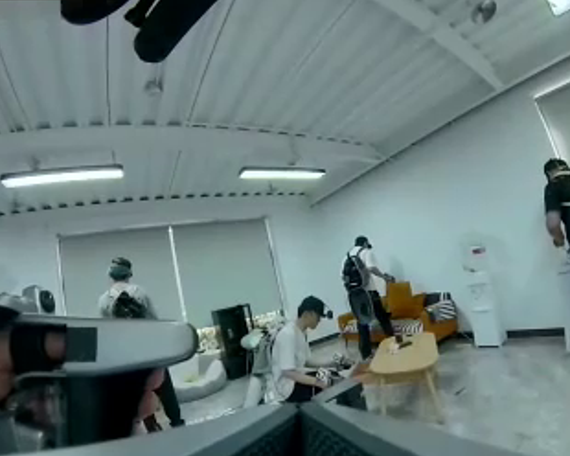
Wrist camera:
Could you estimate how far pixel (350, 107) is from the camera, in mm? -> 2997 mm
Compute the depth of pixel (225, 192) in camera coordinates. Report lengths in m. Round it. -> 4.80 m
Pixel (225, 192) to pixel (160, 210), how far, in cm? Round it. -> 112 cm
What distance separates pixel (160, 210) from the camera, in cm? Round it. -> 441 cm
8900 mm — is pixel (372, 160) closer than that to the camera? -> yes
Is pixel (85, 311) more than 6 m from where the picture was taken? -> no
